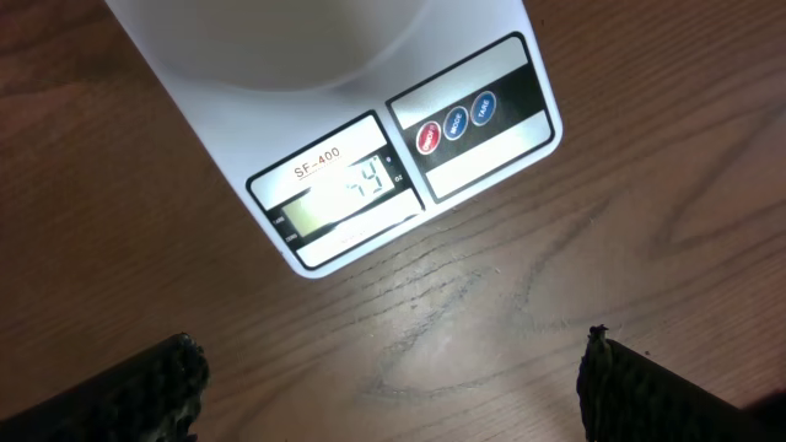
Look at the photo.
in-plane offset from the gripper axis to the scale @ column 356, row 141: left: 17 millimetres, up: 25 millimetres
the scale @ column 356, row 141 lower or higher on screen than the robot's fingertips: higher
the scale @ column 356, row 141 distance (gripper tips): 111 millimetres
